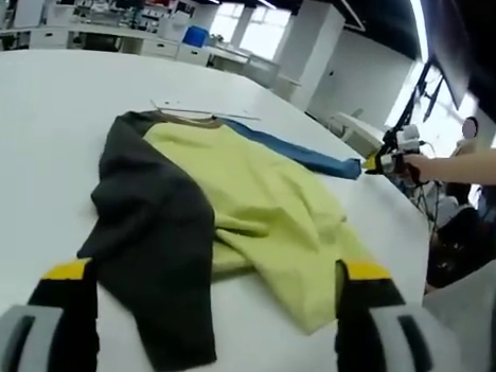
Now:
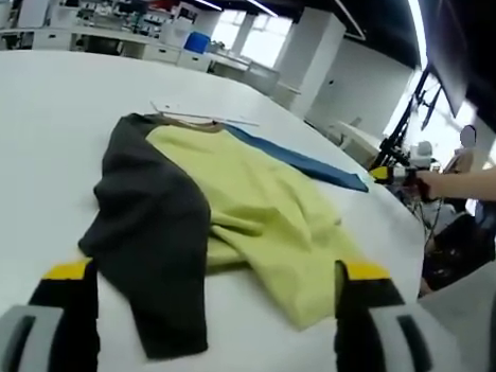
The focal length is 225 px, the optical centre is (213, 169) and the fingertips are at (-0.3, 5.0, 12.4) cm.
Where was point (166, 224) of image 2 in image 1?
[168, 230]
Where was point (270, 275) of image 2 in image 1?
[277, 278]
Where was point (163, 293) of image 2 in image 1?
[168, 303]
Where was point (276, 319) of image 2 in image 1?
[284, 324]
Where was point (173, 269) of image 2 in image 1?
[177, 277]
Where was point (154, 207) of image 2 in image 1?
[154, 212]
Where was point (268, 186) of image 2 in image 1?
[272, 183]
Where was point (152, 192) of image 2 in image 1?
[151, 196]
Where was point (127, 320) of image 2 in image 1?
[132, 333]
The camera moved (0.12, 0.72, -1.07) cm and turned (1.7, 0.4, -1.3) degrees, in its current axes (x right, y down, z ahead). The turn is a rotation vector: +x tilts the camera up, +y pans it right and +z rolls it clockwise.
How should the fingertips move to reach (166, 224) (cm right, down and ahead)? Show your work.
Match in image 1: (168, 230)
Lens distortion: too large to triangulate
Estimated depth ≈ 18.9 cm
Right of the camera ≈ -4.1 cm
Down from the camera ≈ 4.8 cm
Offset = (right, down, depth) − fingertips = (-4.1, 4.8, 18.9) − (-0.3, 5.0, 12.4) = (-3.8, -0.2, 6.5) cm
Would the fingertips close on that exact spot? no
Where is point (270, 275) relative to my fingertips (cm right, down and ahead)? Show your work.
Match in image 1: (277, 278)
Lens distortion: too large to triangulate
Estimated depth ≈ 18.0 cm
Right of the camera ≈ 5.1 cm
Down from the camera ≈ 9.4 cm
Offset = (right, down, depth) − fingertips = (5.1, 9.4, 18.0) − (-0.3, 5.0, 12.4) = (5.4, 4.4, 5.6) cm
Would the fingertips close on that exact spot? no
